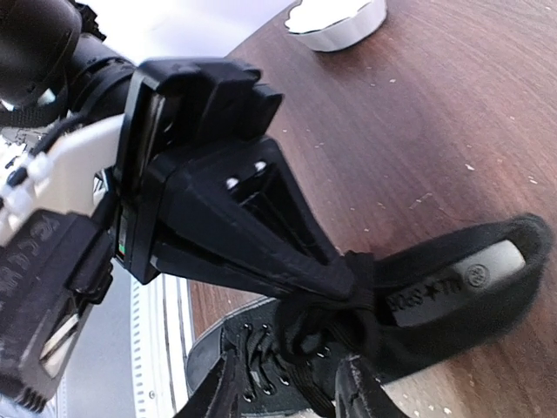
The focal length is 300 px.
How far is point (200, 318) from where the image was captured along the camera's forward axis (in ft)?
0.90

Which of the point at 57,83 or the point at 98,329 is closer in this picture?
the point at 57,83

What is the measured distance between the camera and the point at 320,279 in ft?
0.35

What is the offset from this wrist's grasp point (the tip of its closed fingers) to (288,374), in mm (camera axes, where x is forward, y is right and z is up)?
(-16, 0, 6)

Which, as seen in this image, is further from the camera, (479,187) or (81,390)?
(81,390)

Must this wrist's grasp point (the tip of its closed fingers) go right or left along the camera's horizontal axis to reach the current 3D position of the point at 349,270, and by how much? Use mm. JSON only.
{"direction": "right", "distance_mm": 27}

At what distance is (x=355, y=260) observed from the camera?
13.7 cm

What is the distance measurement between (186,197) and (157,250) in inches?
1.32

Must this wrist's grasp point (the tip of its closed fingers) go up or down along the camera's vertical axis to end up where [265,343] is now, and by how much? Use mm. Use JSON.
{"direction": "down", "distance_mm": 28}

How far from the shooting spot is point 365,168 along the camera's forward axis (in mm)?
232

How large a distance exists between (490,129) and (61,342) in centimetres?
26.4

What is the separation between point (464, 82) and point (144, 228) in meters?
0.26

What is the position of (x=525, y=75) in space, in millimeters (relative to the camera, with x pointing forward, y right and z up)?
(168, 198, 108)

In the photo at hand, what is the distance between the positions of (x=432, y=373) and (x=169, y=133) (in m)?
0.18

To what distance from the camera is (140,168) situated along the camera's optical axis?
0.321 feet

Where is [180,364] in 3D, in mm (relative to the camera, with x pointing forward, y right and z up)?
(265, -106, -163)

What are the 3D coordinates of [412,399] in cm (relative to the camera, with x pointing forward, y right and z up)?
(14.0, 7.8, -11.5)

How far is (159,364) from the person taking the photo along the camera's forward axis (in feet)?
0.92

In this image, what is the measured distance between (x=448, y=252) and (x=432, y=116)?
137 mm

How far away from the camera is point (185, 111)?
0.10 m

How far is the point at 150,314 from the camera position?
0.32 meters

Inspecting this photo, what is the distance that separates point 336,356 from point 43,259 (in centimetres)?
12.9

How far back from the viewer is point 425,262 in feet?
0.42

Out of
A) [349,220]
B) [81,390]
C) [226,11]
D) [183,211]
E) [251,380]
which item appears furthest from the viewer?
[226,11]

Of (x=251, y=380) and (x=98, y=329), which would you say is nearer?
(x=251, y=380)

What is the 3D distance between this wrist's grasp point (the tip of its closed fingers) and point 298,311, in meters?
0.02

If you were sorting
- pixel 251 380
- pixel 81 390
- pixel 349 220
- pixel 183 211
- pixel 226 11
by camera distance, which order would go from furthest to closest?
pixel 226 11
pixel 81 390
pixel 349 220
pixel 251 380
pixel 183 211
